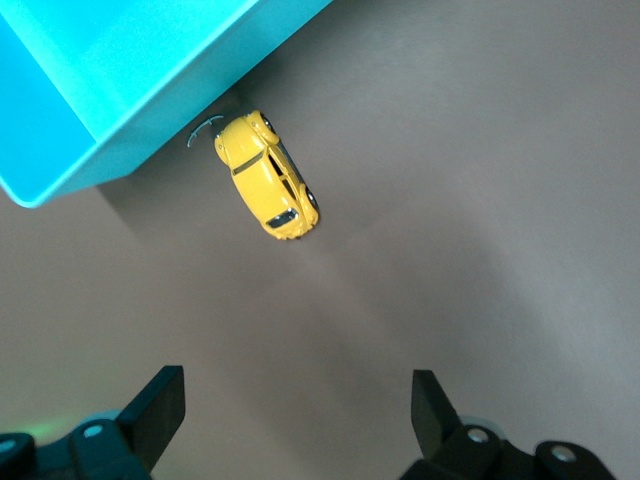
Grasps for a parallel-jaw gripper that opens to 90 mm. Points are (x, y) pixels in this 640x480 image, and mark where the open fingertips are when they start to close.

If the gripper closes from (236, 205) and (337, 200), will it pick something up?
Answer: Yes

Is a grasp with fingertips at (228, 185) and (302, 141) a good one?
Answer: Yes

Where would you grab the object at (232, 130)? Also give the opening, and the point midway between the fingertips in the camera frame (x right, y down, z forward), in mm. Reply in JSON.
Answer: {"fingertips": [[232, 191], [309, 154]], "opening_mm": 74, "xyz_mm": [-44, -58, 320]}

